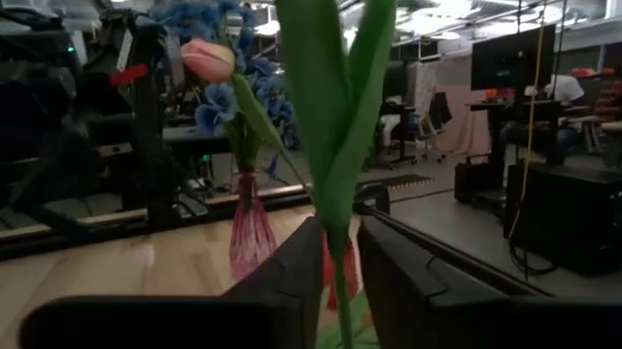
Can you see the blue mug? No
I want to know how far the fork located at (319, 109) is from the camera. Not in frame
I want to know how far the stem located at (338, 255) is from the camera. 0.111 m
